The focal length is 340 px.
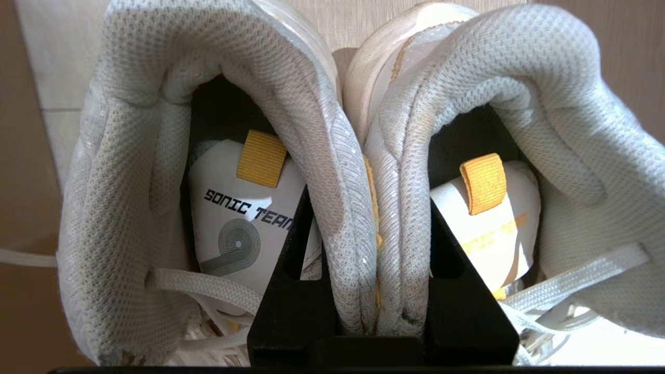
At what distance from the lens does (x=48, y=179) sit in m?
0.23

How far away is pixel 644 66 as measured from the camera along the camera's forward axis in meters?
0.30

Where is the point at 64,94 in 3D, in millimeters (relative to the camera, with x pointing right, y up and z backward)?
(-180, 62, -222)

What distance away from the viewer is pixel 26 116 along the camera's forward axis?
0.22 meters

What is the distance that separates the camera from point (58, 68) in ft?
0.72

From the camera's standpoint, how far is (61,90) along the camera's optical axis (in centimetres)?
22.2

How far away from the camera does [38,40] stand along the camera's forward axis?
218mm

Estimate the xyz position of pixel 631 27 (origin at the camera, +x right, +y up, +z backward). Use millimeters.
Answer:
(262, 141, -292)

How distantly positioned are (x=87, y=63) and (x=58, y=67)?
18mm

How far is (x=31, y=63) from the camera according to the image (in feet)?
0.72

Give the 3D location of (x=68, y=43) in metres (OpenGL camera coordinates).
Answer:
(-0.177, 0.096, -0.221)

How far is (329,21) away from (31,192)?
23.6 centimetres

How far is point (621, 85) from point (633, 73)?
1.6 cm

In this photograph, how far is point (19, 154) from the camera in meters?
0.22

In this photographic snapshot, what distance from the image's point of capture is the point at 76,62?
8.73 inches
